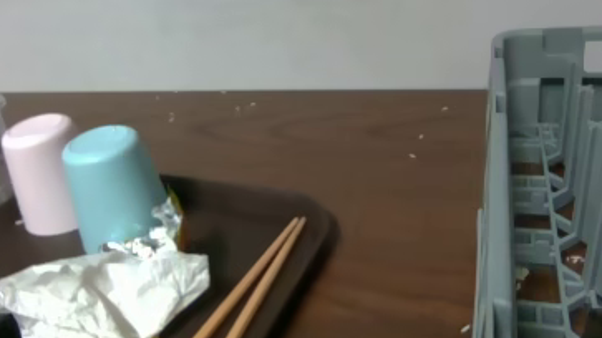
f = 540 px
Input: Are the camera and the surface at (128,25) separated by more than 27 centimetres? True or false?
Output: True
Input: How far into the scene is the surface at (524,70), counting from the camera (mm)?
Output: Approx. 445 millimetres
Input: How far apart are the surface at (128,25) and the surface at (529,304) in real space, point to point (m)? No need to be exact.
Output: Approx. 0.57 metres
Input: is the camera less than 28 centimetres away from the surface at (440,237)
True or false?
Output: False
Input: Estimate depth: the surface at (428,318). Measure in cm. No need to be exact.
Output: Approx. 32 centimetres
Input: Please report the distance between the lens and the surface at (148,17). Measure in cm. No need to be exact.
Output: Approx. 66 centimetres
